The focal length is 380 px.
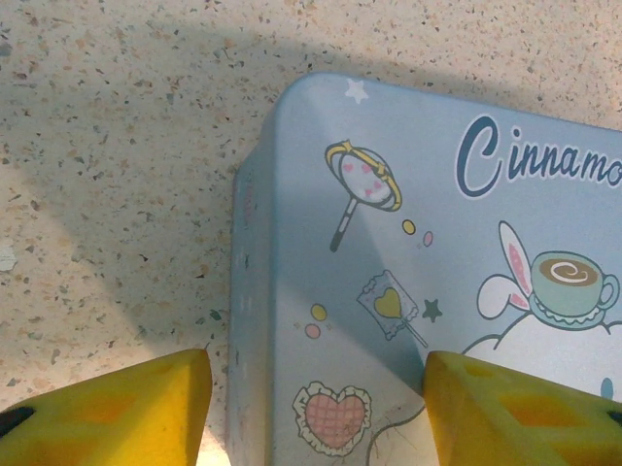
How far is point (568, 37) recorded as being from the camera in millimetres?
230

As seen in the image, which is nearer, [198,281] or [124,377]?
[124,377]

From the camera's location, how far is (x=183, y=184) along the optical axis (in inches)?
5.73

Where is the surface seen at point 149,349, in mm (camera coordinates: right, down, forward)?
(-59, 43, 137)

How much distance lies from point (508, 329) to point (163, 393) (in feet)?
0.28

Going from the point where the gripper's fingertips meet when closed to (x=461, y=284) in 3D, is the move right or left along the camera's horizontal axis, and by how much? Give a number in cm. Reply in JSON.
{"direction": "right", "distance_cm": 3.6}

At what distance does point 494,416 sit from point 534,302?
53 mm

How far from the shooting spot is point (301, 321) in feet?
0.27

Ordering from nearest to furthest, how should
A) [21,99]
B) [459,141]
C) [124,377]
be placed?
[124,377] → [459,141] → [21,99]

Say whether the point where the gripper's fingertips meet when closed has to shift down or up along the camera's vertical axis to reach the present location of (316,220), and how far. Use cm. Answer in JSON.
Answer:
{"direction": "up", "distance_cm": 3.7}

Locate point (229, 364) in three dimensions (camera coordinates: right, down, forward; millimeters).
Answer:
(-30, 49, 139)

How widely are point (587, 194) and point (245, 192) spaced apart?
10.4cm

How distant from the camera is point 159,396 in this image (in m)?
0.07

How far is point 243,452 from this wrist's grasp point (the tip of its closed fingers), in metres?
0.04

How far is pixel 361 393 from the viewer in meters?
0.08

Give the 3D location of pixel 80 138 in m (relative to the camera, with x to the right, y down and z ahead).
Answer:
(-0.083, -0.034, 0.134)

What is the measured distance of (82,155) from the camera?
134 millimetres

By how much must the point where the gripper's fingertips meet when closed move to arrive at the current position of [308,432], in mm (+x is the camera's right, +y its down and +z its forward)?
(-2, 8, -13)

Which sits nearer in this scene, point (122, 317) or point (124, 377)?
point (124, 377)

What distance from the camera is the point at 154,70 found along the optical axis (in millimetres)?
145

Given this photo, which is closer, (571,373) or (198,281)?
(571,373)

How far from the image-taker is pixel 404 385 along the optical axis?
0.09m

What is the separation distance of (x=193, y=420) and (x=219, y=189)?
90 mm

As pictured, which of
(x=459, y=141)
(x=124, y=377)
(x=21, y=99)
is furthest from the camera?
(x=21, y=99)

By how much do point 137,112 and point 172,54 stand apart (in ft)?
0.09

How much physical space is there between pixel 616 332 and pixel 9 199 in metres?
0.20

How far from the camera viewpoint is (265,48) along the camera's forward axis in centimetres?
16.1
